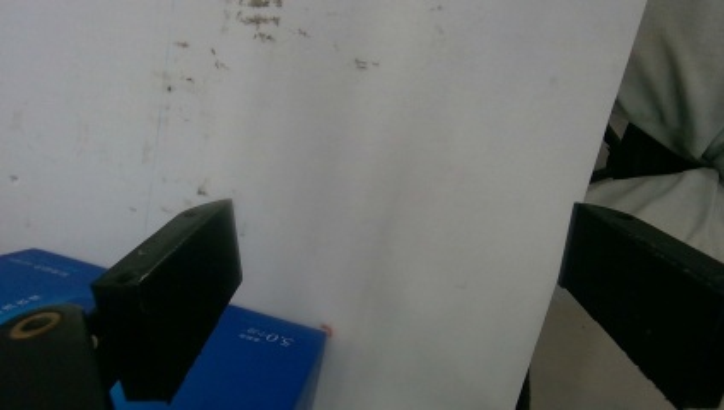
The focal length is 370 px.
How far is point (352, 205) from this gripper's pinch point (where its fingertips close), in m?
0.144

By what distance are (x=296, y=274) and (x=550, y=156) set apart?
0.189 meters

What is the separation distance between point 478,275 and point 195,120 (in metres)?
0.225

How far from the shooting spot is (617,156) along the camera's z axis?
1.611 ft

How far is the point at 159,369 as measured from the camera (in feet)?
0.217

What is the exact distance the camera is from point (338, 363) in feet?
0.887

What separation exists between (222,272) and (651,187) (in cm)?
46.0

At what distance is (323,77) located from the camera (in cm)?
24.6

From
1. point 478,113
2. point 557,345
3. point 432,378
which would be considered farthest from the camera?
point 557,345

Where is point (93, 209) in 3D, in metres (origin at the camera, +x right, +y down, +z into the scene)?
(-0.202, 0.004, 0.277)

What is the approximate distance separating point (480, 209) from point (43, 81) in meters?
0.327

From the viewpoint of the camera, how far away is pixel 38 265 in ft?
0.860

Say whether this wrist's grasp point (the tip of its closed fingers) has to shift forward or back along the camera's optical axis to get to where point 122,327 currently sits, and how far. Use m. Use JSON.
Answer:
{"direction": "back", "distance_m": 0.050}

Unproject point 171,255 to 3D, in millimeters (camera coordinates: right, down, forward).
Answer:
(-35, 10, 69)

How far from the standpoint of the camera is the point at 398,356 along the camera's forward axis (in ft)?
0.869

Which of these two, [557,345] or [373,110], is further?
[557,345]

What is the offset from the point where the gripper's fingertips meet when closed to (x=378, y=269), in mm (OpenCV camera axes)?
(2, 38, 146)

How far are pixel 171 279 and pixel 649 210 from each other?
17.42 inches

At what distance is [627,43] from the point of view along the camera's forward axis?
0.225 meters

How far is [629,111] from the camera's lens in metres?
0.403

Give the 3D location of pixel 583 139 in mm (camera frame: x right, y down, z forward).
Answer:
(142, -42, 234)

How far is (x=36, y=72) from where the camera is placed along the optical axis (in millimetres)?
269

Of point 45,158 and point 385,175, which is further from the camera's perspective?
point 45,158

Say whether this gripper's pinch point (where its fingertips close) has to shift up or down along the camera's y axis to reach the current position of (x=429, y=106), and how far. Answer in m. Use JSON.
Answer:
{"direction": "up", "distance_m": 0.070}

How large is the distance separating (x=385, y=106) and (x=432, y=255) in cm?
10.5

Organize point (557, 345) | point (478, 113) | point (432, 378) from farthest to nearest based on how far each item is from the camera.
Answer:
point (557, 345) > point (432, 378) > point (478, 113)
